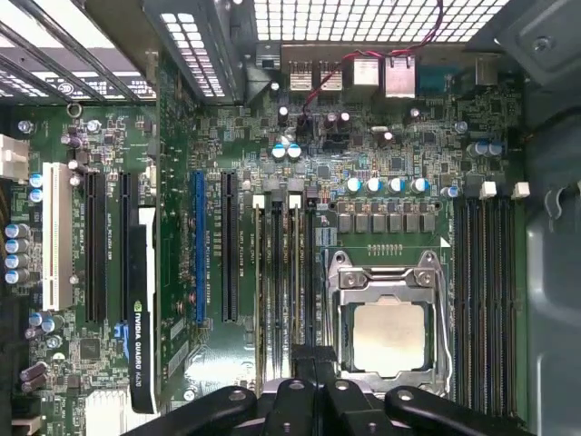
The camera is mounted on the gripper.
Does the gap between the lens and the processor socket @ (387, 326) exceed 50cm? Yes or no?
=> No
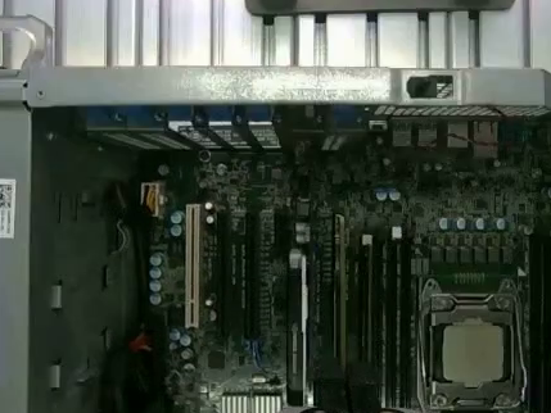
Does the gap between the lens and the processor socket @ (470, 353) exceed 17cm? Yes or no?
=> Yes
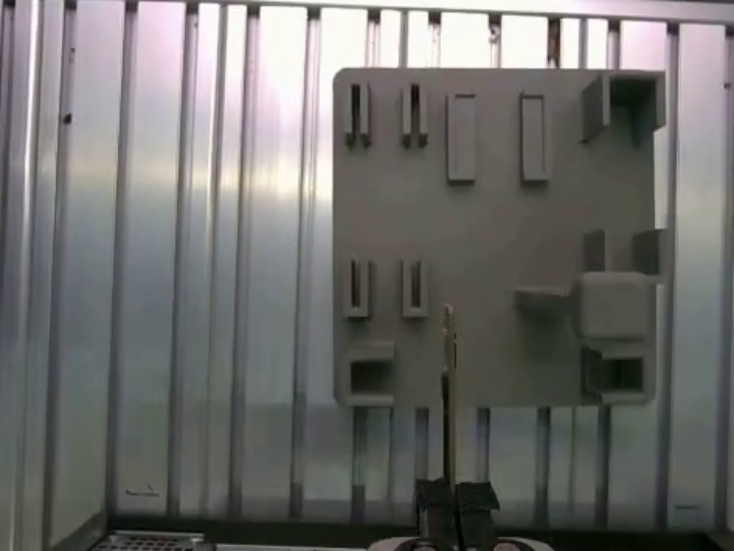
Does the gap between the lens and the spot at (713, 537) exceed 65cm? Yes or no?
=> No
